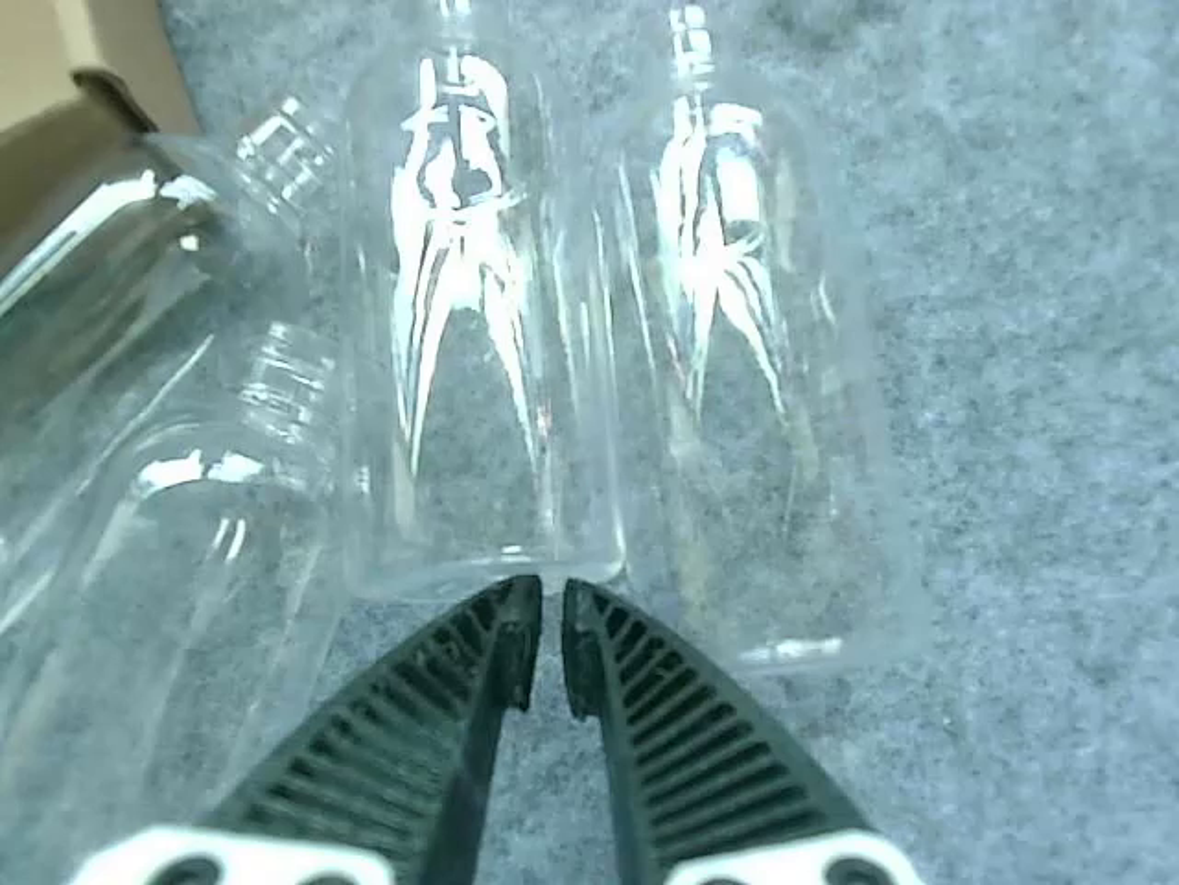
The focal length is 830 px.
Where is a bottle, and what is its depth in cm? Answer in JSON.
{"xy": [485, 450], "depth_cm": 15.4}
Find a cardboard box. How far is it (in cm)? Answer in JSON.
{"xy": [87, 65], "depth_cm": 13.1}
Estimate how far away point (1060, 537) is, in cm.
14.1
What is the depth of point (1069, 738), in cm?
13.3
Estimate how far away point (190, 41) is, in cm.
18.3
